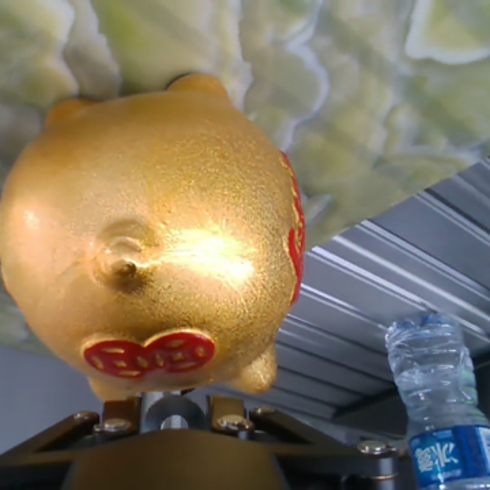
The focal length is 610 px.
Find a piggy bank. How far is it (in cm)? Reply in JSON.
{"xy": [151, 222], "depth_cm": 20.8}
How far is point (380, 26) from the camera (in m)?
0.255
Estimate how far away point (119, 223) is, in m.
0.208
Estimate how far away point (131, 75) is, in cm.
27.4
